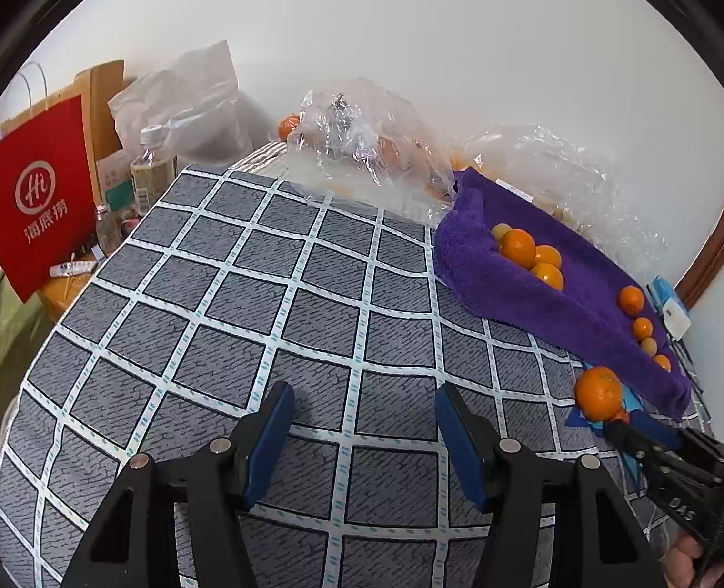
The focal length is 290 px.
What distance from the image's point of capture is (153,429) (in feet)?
0.278

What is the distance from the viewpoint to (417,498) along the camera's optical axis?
3.77 inches

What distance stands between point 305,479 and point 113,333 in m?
0.116

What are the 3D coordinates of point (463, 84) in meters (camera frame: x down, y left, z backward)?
(-0.332, -0.156, -0.351)

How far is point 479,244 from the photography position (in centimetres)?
17.2

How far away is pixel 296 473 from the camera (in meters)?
0.095

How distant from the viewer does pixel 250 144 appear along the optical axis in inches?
16.72

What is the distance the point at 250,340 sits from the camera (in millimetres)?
131

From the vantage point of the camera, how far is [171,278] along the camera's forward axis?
0.141 meters

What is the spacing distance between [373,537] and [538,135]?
1.543ft

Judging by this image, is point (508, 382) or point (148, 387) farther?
point (508, 382)

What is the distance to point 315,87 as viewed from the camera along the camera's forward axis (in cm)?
39.7

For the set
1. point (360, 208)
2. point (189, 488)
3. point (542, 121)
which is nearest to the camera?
point (189, 488)

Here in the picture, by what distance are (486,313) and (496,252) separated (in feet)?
0.139

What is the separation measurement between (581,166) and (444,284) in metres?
0.345

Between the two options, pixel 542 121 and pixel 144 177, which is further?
pixel 542 121

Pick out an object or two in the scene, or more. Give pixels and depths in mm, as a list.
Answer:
- bare checked bedspread (226, 292): 146 mm

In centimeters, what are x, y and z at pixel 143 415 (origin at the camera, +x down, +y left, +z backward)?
(4.7, 9.0, -8.7)
